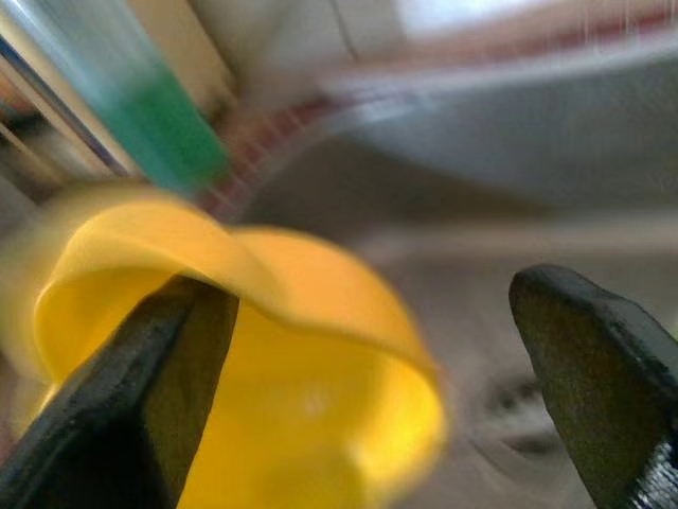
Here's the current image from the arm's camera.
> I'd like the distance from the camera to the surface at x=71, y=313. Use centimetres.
Approx. 8.2 centimetres.
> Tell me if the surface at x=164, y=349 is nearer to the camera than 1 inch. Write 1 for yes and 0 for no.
0
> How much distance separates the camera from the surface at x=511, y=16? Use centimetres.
Approx. 30.9 centimetres.
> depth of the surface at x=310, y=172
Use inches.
Approx. 13.8 inches.
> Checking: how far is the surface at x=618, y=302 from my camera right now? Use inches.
Approx. 2.8 inches.
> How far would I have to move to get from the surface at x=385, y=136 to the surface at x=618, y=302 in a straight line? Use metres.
Approx. 0.274 metres.
